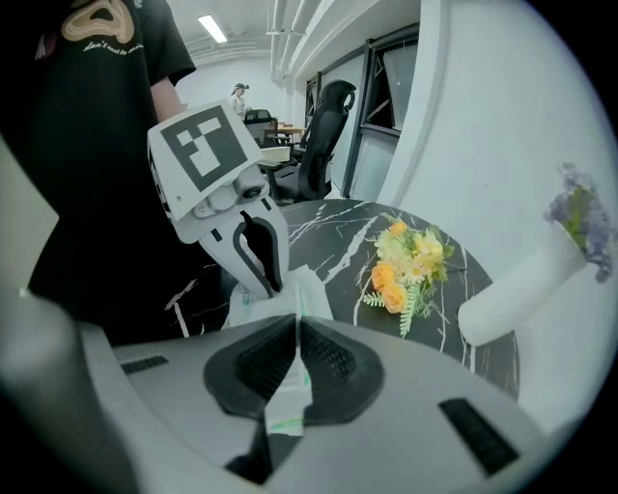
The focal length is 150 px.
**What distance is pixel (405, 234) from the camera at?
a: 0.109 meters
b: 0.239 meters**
b: 0.239 meters

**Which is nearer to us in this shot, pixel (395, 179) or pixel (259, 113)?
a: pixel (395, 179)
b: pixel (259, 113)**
a: pixel (395, 179)

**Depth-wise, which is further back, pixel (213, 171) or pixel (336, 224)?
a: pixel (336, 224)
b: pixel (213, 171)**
a: pixel (336, 224)

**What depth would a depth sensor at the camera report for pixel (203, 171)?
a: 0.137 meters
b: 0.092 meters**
b: 0.092 meters

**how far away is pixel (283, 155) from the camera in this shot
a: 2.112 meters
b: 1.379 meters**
b: 1.379 meters

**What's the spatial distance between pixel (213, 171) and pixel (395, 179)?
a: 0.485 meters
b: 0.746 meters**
b: 0.746 meters

